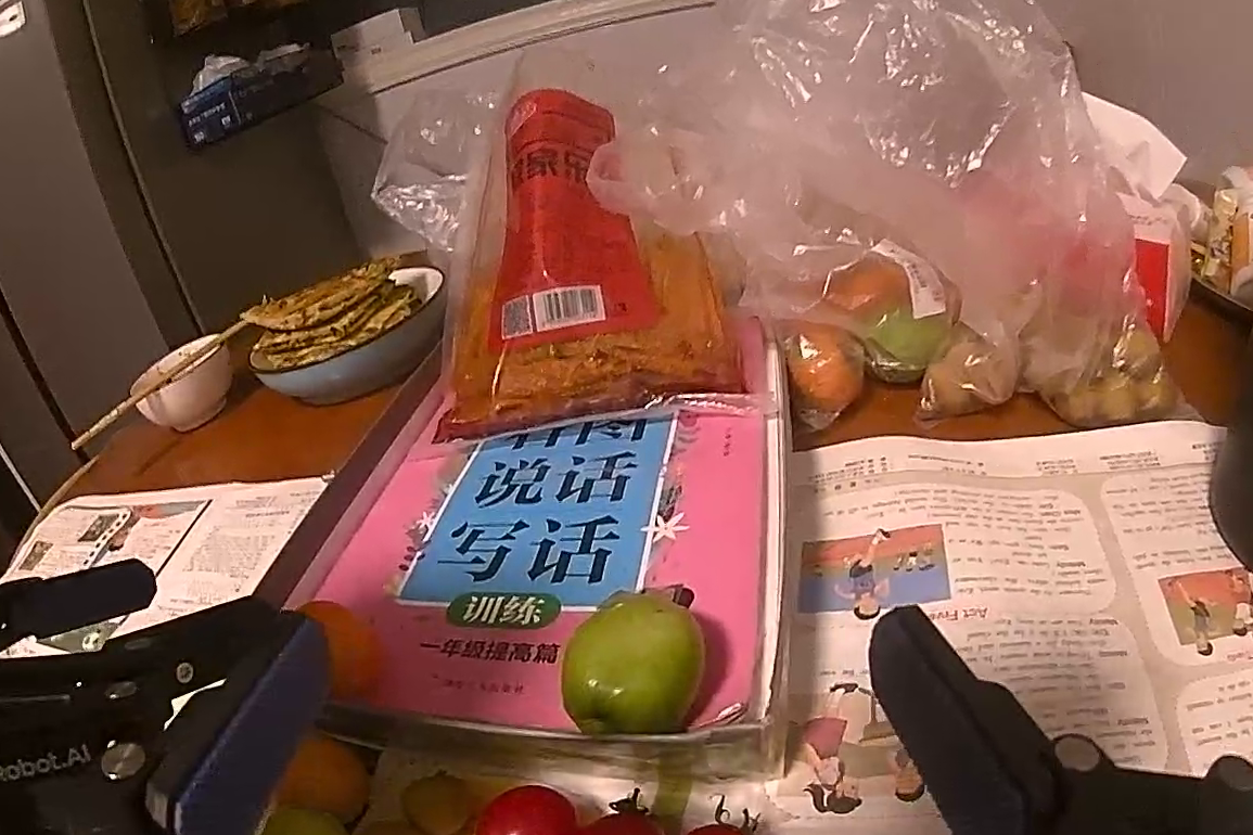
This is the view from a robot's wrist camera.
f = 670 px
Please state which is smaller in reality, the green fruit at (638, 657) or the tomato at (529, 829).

The tomato.

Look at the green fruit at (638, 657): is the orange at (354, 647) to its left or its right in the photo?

Left.

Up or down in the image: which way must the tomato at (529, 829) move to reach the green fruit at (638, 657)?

Up.

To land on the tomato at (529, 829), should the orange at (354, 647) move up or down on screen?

Down.

